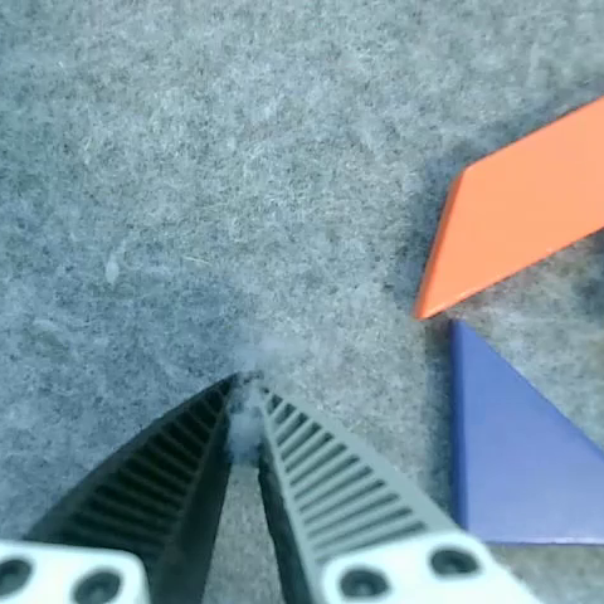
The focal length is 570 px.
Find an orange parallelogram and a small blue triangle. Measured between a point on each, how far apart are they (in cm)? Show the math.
Orange parallelogram: at (556, 185), depth ≈ 12.1 cm
Small blue triangle: at (534, 483), depth ≈ 11.7 cm
Difference across the image ≈ 6.2 cm
Depth difference = 12.1 - 11.7 = 0.4 cm
Straight-line distance = sqrt(difference across the image^2 + depth difference^2) = sqrt(6.2^2 + 0.4^2) = 6.2 cm
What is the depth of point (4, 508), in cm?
13.4
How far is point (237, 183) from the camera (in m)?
0.136
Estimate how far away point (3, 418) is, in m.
0.135
